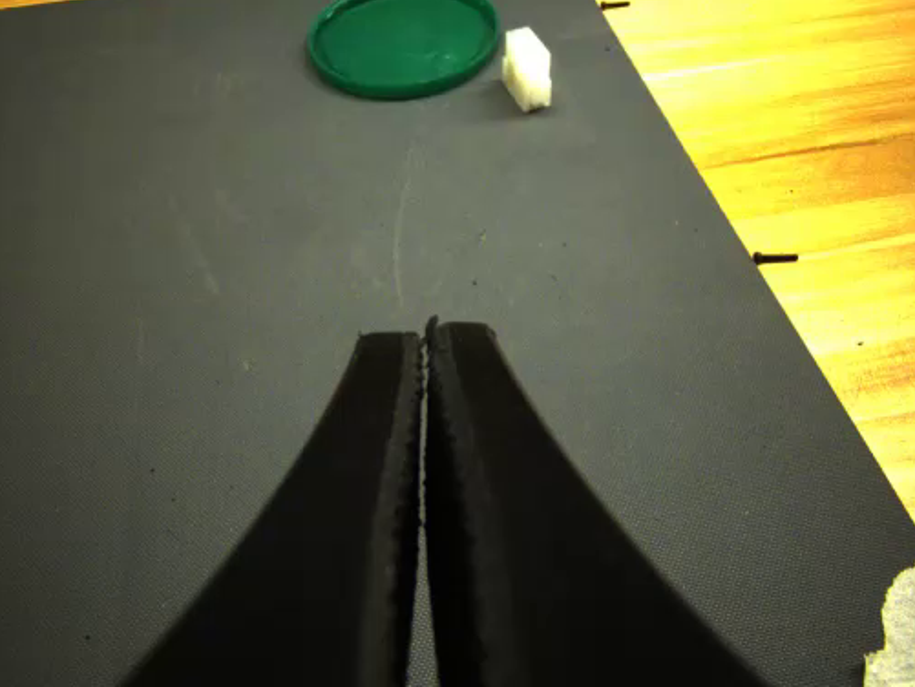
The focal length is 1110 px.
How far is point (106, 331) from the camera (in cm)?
32.7
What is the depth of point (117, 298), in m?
0.337
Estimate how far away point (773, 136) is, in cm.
37.7
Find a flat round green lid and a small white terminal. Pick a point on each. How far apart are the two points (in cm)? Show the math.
Flat round green lid: at (406, 39), depth ≈ 42.8 cm
Small white terminal: at (525, 66), depth ≈ 38.0 cm
Gap across the image ≈ 4.5 cm
Depth gap = 42.8 - 38.0 = 4.8 cm
Total distance = √(gap across the image² + depth gap²) = √(4.5² + 4.8²) = 6.6 cm
